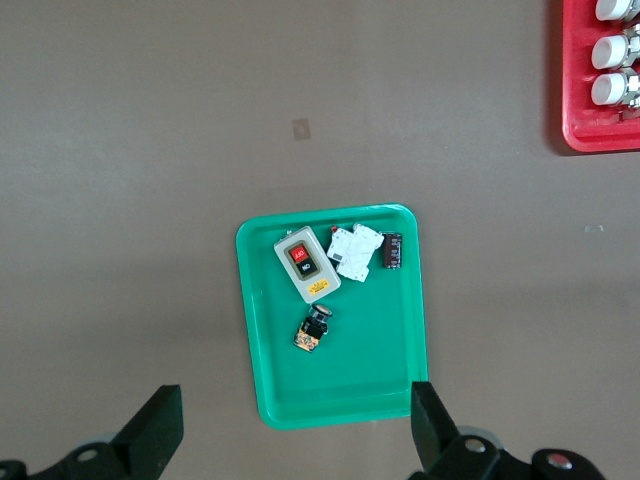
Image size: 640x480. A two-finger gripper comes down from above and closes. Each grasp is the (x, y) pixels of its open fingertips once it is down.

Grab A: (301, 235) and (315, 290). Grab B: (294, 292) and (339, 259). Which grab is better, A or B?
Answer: B

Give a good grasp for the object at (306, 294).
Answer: [[284, 275], [331, 248]]

